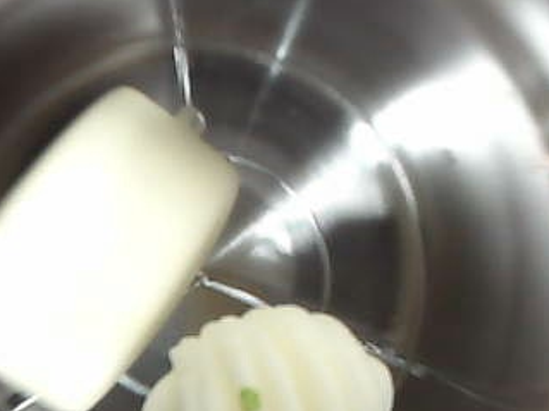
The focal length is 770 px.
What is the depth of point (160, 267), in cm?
14.1
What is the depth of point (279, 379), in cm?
10.6
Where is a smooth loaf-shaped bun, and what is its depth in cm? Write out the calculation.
Pixel: (90, 255)
Endpoints: (10, 191), (172, 310)
Size in the image = √((172 − 10)² + (310 − 191)²) = 201 px
Actual size ≈ 3.6 cm
Depth = focal length × actual size / size in the image = 770 × 3.6 / 201 = 13.8 cm
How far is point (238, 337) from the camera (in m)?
0.11
